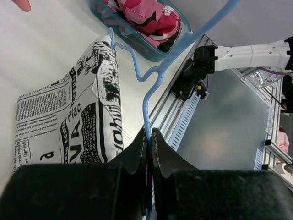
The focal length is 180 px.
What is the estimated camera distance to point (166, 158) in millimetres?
84

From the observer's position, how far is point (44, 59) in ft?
1.492

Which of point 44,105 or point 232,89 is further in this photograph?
point 232,89

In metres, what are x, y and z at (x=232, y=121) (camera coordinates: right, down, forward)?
(0.346, 0.045, 0.738)

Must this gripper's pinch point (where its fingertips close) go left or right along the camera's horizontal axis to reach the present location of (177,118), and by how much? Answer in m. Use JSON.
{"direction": "right", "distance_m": 0.093}

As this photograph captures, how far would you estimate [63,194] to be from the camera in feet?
0.101

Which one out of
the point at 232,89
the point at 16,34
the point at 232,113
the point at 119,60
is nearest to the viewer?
the point at 16,34

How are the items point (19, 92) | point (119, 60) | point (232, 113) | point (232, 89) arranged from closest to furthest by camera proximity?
point (19, 92) < point (119, 60) < point (232, 113) < point (232, 89)

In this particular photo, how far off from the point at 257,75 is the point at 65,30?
928 mm

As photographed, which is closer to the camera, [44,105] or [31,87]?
[44,105]

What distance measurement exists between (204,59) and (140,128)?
288mm

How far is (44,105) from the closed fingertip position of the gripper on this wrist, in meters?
0.324

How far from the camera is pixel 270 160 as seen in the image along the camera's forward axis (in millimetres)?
771

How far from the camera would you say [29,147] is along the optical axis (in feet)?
1.158

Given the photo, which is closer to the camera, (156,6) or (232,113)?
(156,6)

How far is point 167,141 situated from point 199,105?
0.212m

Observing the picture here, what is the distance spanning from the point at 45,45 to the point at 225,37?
0.727m

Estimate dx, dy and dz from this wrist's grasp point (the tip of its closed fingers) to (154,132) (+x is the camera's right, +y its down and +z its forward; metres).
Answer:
(0.004, -0.003, -0.018)

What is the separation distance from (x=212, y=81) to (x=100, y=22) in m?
0.492

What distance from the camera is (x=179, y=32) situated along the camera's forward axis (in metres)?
0.552

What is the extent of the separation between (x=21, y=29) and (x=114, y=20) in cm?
24.8

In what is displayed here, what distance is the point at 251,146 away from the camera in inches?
29.40

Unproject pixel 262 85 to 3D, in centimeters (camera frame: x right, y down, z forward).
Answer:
(60.0, -13.1, 93.4)

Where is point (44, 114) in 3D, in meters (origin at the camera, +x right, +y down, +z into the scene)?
(-0.220, 0.009, 0.373)

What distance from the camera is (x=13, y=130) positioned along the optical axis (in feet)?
1.236

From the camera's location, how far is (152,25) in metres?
0.527

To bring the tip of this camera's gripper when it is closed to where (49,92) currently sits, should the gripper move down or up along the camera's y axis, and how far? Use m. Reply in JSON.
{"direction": "up", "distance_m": 0.059}
